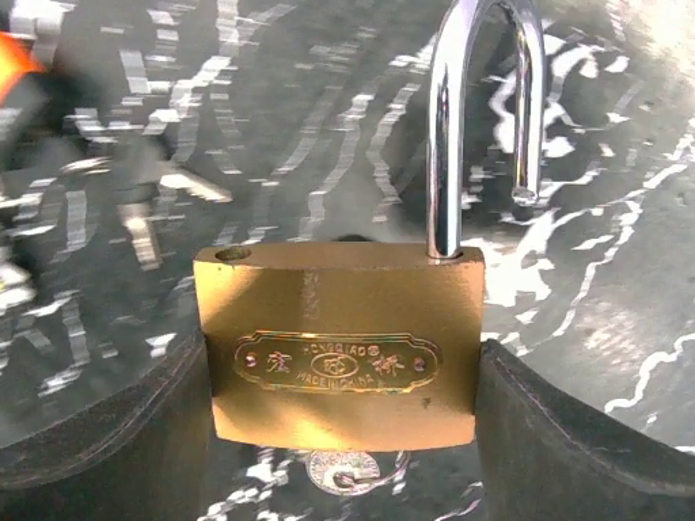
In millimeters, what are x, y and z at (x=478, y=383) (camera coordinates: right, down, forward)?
(30, 28, 134)

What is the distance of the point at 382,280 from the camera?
0.128 m

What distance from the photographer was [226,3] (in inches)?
8.75

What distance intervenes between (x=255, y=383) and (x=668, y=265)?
0.148 meters

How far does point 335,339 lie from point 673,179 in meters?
0.131

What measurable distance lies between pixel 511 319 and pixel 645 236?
56 mm

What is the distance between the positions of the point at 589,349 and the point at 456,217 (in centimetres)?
11.9

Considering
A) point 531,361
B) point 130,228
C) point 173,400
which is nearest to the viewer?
point 173,400

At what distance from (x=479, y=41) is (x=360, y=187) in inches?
2.66

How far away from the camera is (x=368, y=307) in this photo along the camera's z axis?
0.130 metres

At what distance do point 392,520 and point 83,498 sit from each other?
0.236 m

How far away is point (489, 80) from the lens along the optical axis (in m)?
0.200

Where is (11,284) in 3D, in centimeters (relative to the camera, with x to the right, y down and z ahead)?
(-16.9, 1.2, 29.6)

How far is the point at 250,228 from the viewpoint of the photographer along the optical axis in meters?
0.251

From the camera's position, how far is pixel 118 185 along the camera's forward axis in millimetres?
259

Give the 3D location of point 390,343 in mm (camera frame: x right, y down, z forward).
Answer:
(10, 19, 132)

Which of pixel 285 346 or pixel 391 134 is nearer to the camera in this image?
pixel 285 346

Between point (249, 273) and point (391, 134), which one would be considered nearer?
point (249, 273)

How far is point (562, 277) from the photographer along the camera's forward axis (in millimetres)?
213

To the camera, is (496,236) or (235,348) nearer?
(235,348)

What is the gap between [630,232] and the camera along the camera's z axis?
200mm

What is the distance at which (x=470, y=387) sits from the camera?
0.136 m

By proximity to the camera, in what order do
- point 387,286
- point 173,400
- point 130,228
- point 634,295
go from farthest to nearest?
point 130,228, point 634,295, point 387,286, point 173,400
